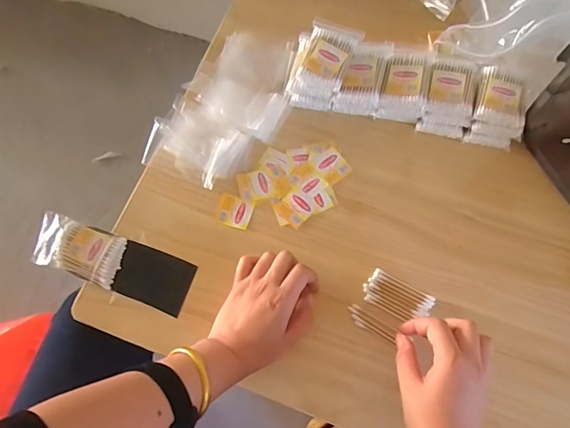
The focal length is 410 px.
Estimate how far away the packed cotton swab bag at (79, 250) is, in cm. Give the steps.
Edge pixels: (38, 235), (120, 265)
Actual size ≈ 10.5 cm
Apparent size = sqrt((120 - 38)^2 + (265 - 235)^2) = 87 px
Depth = focal length * actual size / apparent size = 410 * 10.5 / 87 = 49.5 cm
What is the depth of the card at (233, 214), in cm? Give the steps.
Edge pixels: (218, 206), (251, 217)
Actual size ≈ 4.3 cm
Apparent size = sqrt((251 - 218)^2 + (217 - 206)^2) = 35 px
Depth = focal length * actual size / apparent size = 410 * 4.3 / 35 = 50.4 cm
